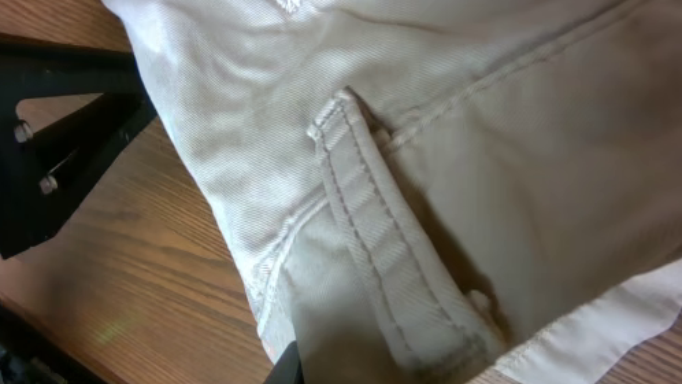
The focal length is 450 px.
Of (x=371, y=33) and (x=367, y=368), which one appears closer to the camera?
(x=367, y=368)

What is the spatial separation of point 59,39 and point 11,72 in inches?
6.22

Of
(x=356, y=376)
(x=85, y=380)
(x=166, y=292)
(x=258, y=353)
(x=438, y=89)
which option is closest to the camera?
(x=356, y=376)

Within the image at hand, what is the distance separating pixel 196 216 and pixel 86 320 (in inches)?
7.66

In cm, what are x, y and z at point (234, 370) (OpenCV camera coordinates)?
(-7.3, 12.3, 29.9)

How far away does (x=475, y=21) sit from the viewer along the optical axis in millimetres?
151

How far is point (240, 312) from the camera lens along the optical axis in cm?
27.4

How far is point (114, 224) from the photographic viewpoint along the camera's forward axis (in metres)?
0.303

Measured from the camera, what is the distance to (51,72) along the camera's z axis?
0.144m

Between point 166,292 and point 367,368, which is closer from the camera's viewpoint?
point 367,368

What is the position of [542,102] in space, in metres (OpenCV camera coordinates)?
(0.066, -0.029, 0.147)

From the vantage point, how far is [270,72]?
185 millimetres

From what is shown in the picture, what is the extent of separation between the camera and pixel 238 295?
10.62 inches

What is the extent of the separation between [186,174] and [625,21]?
215 millimetres

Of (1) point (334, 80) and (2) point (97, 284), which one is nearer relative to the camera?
(1) point (334, 80)

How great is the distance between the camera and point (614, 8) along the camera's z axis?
0.135 meters

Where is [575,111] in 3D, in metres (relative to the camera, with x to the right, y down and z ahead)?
(0.075, -0.026, 0.144)

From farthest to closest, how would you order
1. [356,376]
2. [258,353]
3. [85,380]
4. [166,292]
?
[85,380]
[166,292]
[258,353]
[356,376]

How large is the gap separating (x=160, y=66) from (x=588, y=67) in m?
0.162

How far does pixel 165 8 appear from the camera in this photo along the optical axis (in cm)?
18.8

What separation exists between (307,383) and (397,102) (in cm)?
11.7

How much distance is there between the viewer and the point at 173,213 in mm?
271

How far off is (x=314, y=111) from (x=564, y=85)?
0.091m
